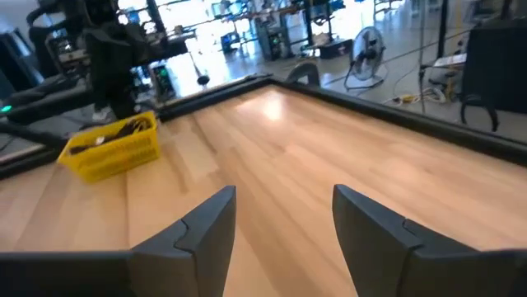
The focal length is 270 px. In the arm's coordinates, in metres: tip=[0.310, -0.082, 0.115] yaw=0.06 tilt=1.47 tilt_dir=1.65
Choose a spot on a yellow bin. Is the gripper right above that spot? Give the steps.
Yellow bin: pixel (109, 159)
Going straight down, the gripper lands: below the image
Gap right in the image ≈ -0.282 m
Gap up in the image ≈ 0.291 m
Image right, in the arm's axes = (cos(yaw), sin(yaw)) = (cos(0.06), sin(0.06)) = (0.998, 0.060)
Image up, in the arm's axes = (-sin(yaw), cos(yaw)) = (-0.060, 0.998)
Move = gap right · image right + gap up · image up = -0.282 · (0.998, 0.060) + 0.291 · (-0.060, 0.998) = (-0.299, 0.273) m
Goal = tip + move = (0.310, -0.082) + (-0.299, 0.273) = (0.011, 0.191) m
Length of the move = √((-0.299)² + 0.273²) = 0.405 m
Lined up (within 0.02 m)? 0.405 ≥ 0.02, so no
